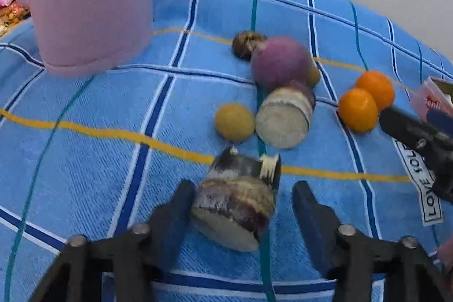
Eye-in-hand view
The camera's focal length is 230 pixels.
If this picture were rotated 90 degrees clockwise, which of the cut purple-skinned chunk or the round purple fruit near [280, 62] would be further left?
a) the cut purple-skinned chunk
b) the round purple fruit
a)
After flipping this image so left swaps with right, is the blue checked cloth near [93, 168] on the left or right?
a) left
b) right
b)
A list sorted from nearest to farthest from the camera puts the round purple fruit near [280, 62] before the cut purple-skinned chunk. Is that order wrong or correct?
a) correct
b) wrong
b)
